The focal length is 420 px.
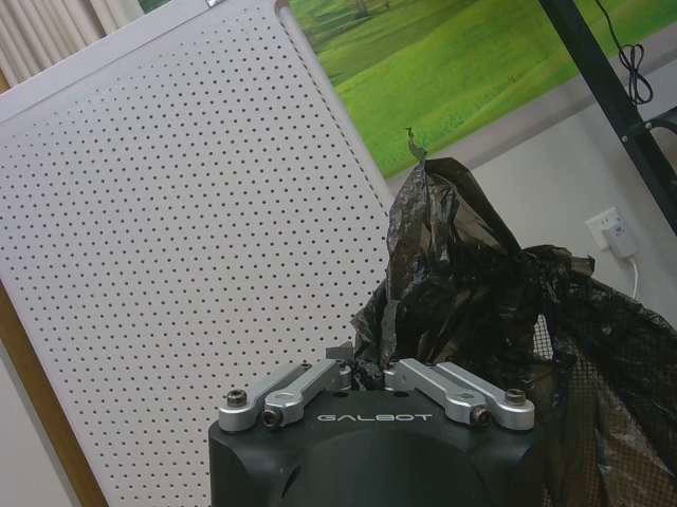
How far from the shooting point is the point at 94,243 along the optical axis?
582 mm

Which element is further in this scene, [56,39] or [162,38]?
[56,39]

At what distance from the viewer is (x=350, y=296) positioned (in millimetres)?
562

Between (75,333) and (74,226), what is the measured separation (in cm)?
15.0

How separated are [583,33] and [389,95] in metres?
0.458

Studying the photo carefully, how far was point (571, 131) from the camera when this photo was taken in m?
1.071

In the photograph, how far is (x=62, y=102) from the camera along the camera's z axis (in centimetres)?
59.2

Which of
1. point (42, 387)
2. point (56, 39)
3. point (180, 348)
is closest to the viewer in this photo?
point (180, 348)

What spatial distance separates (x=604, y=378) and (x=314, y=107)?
0.467 metres

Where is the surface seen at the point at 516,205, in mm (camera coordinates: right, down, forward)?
(461, -146, 1073)

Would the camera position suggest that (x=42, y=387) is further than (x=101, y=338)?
Yes

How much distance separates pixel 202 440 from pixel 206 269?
23.5cm

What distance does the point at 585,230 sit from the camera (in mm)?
1062

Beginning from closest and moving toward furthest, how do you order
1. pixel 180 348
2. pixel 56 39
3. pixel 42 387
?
pixel 180 348, pixel 42 387, pixel 56 39

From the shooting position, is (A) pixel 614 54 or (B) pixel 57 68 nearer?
(B) pixel 57 68

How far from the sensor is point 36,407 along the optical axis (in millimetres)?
619

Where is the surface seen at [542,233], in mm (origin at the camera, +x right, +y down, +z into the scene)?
(524, -72, 1068)

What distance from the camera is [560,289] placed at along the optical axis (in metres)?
0.283

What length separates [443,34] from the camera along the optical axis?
1.095 meters

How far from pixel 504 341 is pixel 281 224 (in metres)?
0.364

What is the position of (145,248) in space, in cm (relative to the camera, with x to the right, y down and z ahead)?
(-26.8, -1.8, 57.8)

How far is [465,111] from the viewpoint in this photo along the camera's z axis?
1087 millimetres

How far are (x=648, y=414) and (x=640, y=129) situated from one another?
0.876m
